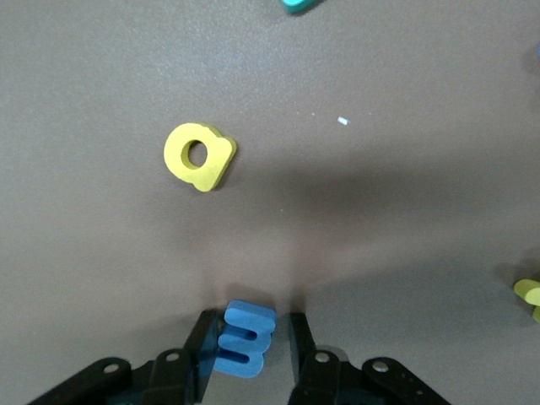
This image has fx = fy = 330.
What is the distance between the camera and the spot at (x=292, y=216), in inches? 5.6
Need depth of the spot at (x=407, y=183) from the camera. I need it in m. 0.135
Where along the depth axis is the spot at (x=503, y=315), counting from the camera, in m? 0.148
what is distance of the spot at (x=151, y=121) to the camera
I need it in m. 0.136
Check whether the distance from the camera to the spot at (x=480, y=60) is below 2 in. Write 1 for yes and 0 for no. 0
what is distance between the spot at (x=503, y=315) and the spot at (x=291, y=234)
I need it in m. 0.104
